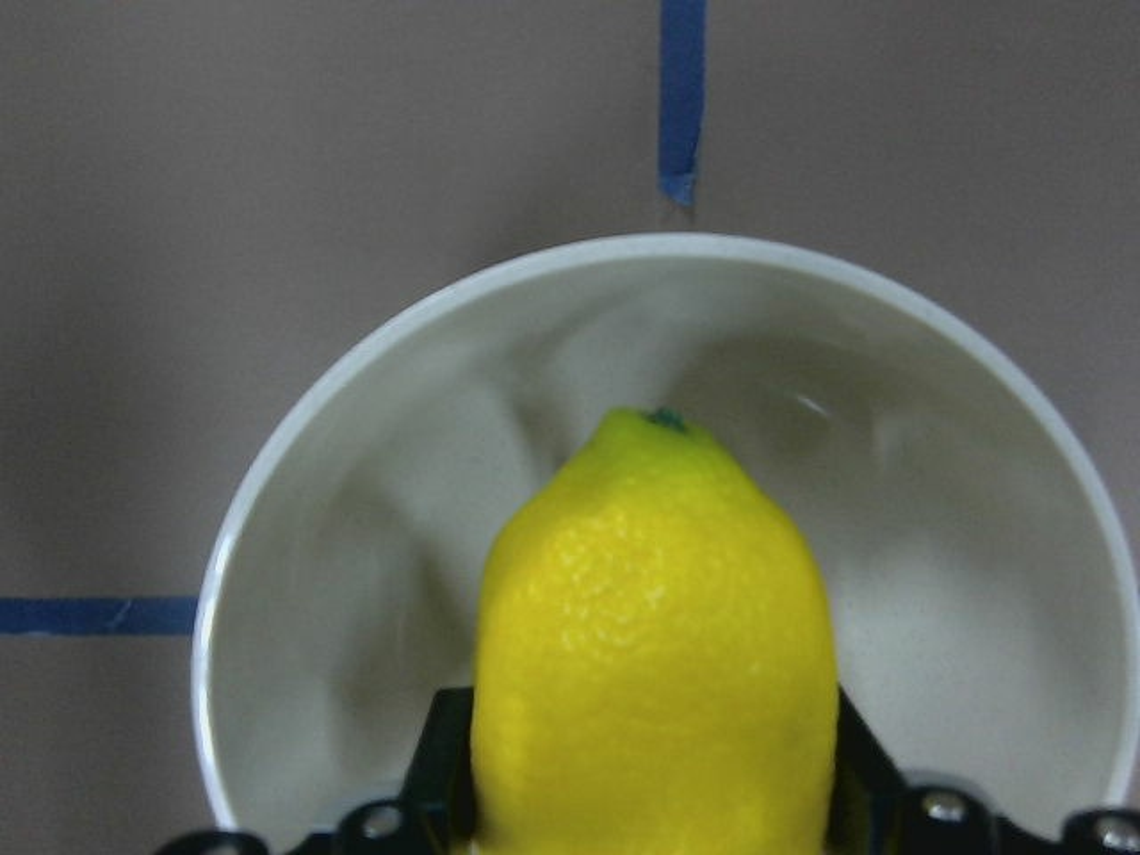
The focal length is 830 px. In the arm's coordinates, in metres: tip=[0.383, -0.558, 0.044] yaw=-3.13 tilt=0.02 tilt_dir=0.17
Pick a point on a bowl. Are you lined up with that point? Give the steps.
Bowl: pixel (955, 515)
Where the gripper would land: (634, 725)
Offset right in the image: about 0.061 m
Offset up in the image: about 0.040 m
Image right, in the arm's axes = (cos(yaw), sin(yaw)) = (cos(-3.13), sin(-3.13)) = (-1.000, -0.012)
Image up, in the arm's axes = (-sin(yaw), cos(yaw)) = (0.012, -1.000)
Move = offset right * image right + offset up * image up = 0.061 * (-1.000, -0.012) + 0.040 * (0.012, -1.000) = (-0.061, -0.041) m
Goal = tip + move = (0.383, -0.558) + (-0.061, -0.041) = (0.322, -0.599) m
Length of the move = sqrt((-0.061)^2 + (-0.041)^2) = 0.073 m
Lined up (within 0.02 m)? 0.073 >= 0.02, so no
